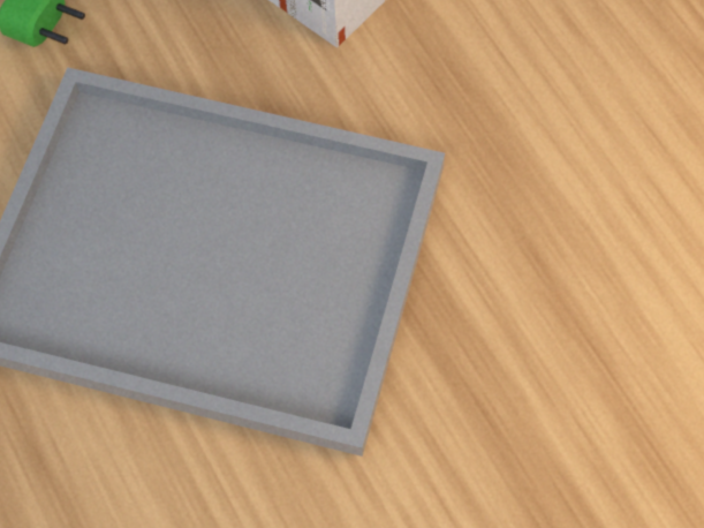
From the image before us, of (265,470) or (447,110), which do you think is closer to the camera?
(265,470)

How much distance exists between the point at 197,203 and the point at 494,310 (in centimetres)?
17.3

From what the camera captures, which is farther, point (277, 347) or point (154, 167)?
point (154, 167)

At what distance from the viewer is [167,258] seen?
725mm

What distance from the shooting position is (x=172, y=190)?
743 mm

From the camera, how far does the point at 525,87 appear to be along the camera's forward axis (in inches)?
30.40

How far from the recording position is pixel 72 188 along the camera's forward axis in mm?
745

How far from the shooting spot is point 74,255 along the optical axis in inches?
28.63

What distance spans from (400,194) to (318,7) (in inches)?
4.69

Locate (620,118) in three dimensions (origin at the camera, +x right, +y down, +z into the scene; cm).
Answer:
(15.3, -8.3, 76.2)

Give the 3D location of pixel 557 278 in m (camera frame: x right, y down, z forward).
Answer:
(0.110, 0.008, 0.718)

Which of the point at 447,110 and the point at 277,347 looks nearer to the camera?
the point at 277,347

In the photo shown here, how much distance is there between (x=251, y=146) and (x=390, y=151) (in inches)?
3.10

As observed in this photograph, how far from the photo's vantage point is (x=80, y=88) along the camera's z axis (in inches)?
30.26

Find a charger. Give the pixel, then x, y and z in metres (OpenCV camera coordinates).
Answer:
[33, 13], at (-0.180, -0.142, 0.771)

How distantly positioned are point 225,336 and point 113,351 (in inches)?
2.29

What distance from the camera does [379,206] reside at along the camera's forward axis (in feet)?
2.415

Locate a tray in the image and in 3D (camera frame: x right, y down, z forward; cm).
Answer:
(205,259), at (-7.8, -0.2, 72.4)

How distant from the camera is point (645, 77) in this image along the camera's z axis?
773 millimetres
